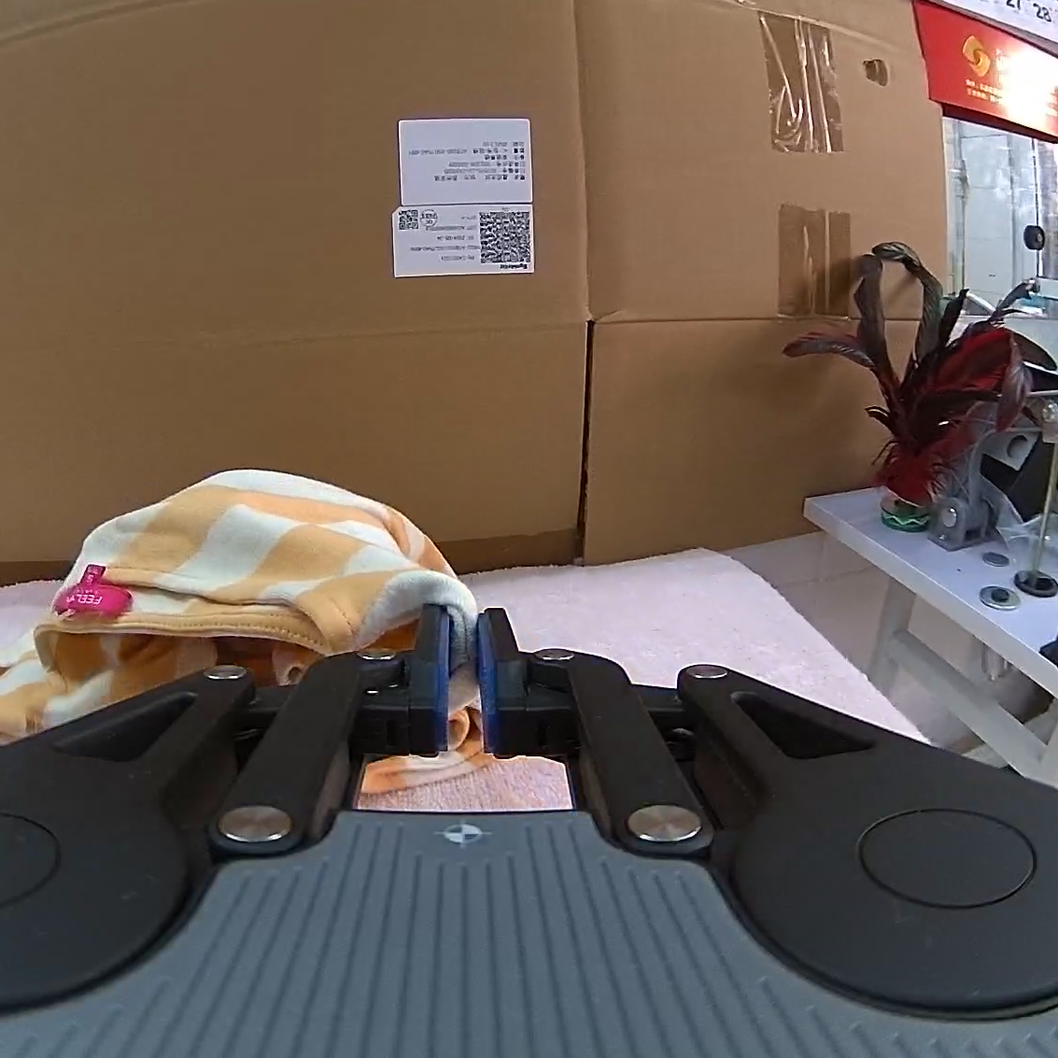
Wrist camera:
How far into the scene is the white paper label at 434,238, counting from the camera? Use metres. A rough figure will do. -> around 0.37 m
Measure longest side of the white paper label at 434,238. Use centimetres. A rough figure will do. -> around 8 cm
